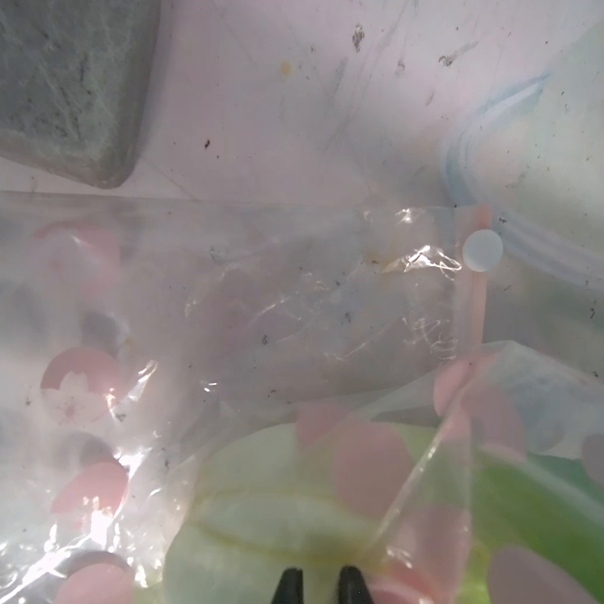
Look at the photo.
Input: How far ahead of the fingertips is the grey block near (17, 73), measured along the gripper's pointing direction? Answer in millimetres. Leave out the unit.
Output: 56
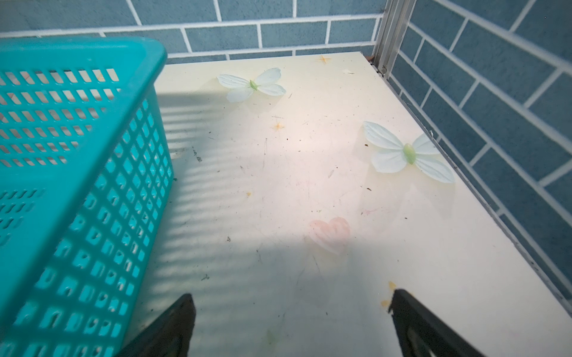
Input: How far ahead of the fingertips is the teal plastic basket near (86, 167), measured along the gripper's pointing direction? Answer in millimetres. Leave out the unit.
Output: 10
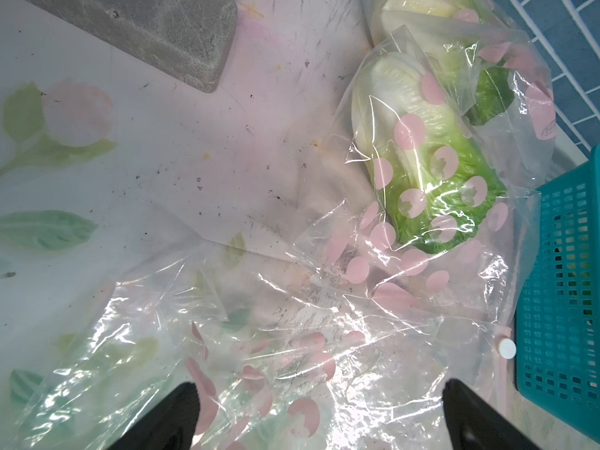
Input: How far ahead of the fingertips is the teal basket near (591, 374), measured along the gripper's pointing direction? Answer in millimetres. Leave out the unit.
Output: 122
